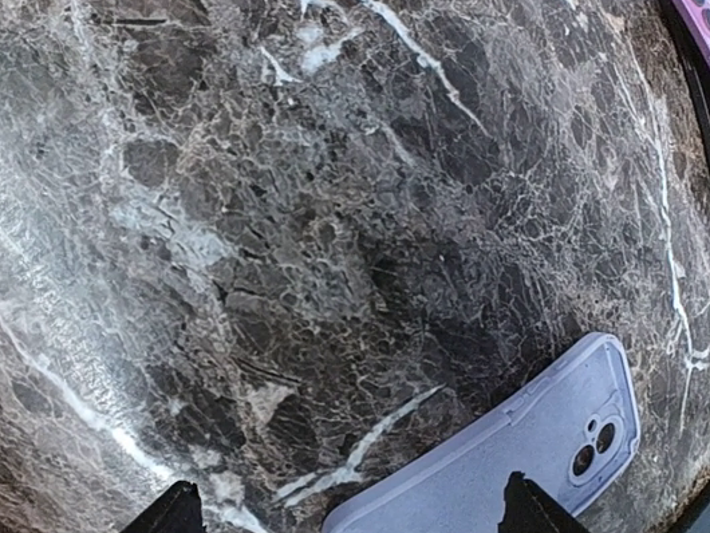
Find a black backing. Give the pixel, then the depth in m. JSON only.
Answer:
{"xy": [702, 102], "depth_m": 0.206}

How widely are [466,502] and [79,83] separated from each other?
20.9 cm

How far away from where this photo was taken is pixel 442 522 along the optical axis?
0.16 m

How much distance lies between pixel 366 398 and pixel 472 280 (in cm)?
5.7

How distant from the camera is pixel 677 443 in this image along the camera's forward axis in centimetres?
21.9

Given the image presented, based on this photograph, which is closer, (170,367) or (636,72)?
(170,367)

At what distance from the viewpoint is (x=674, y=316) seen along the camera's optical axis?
0.21 m

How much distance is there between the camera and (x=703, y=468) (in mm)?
235

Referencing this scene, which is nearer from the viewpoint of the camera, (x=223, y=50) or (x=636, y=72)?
(x=223, y=50)

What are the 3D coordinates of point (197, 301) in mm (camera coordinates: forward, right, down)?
(136, -48, 11)

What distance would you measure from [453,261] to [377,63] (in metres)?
0.08

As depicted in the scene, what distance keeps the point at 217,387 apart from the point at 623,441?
0.20 meters

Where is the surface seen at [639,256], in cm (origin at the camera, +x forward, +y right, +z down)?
(19.7, 14.0, -0.6)

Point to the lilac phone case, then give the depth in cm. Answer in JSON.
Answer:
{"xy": [485, 477], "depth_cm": 16.7}

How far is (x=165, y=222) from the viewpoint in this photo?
0.433 ft

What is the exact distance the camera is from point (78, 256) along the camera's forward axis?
0.12 m

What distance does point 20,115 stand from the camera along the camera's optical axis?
115 millimetres

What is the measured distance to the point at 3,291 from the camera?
0.378ft

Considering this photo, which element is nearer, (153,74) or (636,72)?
(153,74)
